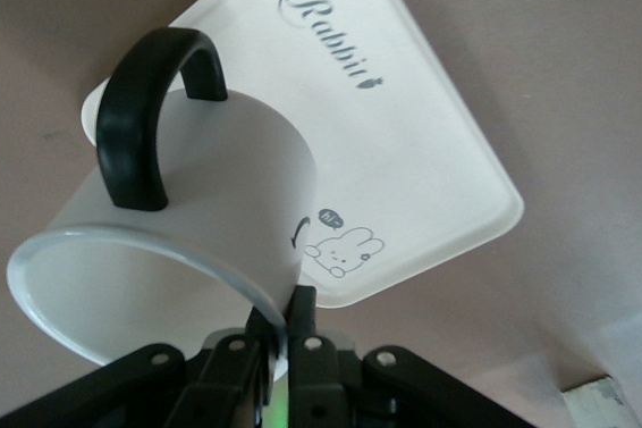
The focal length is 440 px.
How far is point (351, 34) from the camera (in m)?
0.275
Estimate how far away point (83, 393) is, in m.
0.098
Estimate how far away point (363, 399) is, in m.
0.108
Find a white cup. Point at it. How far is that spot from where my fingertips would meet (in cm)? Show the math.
Where the fingertips would meet: pixel (285, 326), depth ≈ 16.4 cm
White cup: pixel (204, 243), depth ≈ 11.5 cm
Ahead = object depth - fingertip depth = 11.5 - 16.4 = -4.9 cm
Right of the fingertips ≈ -1.8 cm
Down from the fingertips ≈ -4.0 cm
Distance = √(ahead² + right² + down²) = √((-4.9)² + (-1.8)² + (-4.0)²) = 6.6 cm
